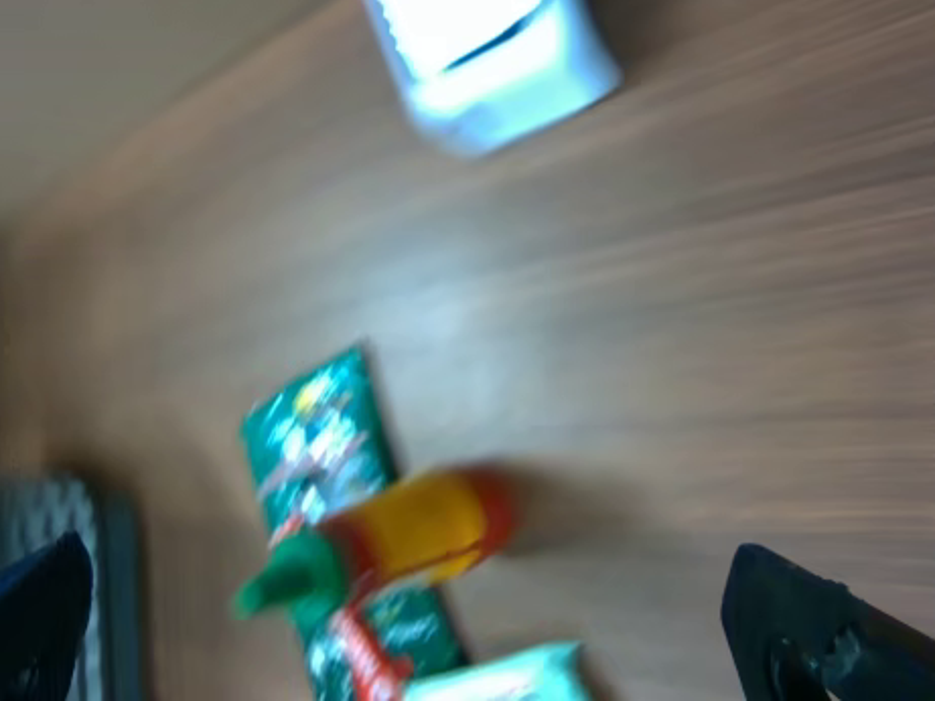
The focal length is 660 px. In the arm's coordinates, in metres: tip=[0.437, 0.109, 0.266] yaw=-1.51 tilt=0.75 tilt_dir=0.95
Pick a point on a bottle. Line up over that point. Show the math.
Bottle: at (410, 537)
Where the gripper would land: (744, 416)
Offset right in the picture ≈ -0.131 m
Offset up in the picture ≈ -0.060 m
Picture right, in the arm's axes = (cos(yaw), sin(yaw)) = (cos(-1.51), sin(-1.51)) = (0.061, -0.998)
Picture up, in the arm's axes = (-sin(yaw), cos(yaw)) = (0.998, 0.061)
Move = offset right × picture right + offset up × picture up = -0.131 × (0.061, -0.998) + (-0.060) × (0.998, 0.061) = (-0.068, 0.127) m
Goal = tip + move = (0.437, 0.109) + (-0.068, 0.127) = (0.369, 0.236) m
Distance to move = √((-0.068)² + 0.127²) = 0.144 m
Lined up to begin with (within 0.02 m)? 0.144 ≥ 0.02, so no
